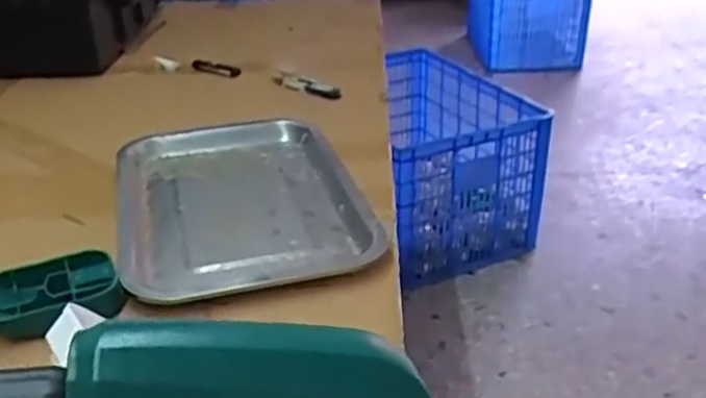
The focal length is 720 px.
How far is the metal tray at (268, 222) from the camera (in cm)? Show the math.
Edges: (117, 271), (383, 227)
True size ≈ 25.0 cm
Apparent size = √((383 − 117)² + (271 − 227)²) = 270 px
Distance = focal length × true size ÷ apparent size = 720 × 25.0 ÷ 270 = 66.7 cm
